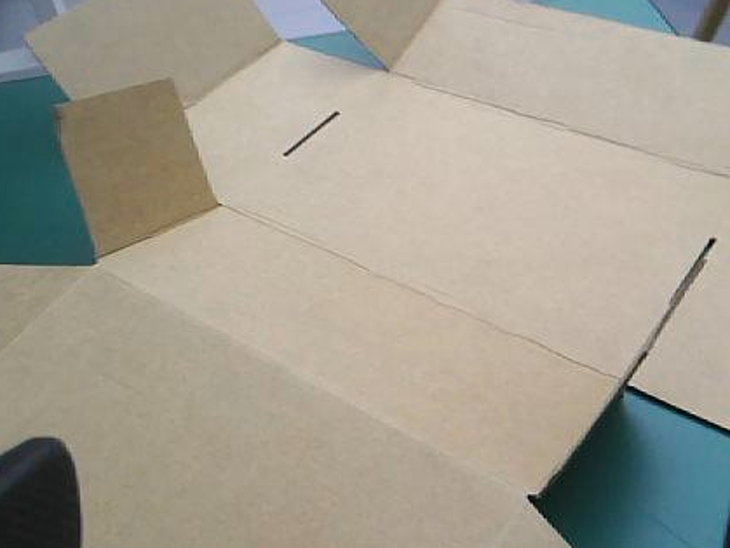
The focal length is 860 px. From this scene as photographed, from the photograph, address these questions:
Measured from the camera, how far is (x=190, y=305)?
0.495 metres

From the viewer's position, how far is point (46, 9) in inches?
68.39

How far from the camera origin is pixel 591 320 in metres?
0.454

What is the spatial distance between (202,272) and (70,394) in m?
0.102

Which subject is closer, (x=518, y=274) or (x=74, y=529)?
(x=74, y=529)

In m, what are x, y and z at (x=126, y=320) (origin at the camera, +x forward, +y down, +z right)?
(0.492, 0.027, -0.134)

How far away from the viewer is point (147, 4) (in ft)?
2.067

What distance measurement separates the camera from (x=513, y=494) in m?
0.388

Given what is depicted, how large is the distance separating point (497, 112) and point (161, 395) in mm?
300

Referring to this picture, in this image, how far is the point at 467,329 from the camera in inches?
18.05

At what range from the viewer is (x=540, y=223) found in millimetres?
510

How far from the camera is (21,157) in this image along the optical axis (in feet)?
2.027

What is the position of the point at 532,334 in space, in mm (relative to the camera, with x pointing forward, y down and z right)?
(452, 32, 88)

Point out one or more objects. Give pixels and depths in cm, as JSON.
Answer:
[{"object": "box", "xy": [415, 249], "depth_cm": 50.6}]

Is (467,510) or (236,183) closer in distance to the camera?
(467,510)

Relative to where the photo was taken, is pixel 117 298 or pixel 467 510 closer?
pixel 467 510

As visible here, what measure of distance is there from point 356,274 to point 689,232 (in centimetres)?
19.4

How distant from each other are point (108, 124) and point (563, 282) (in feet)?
0.893
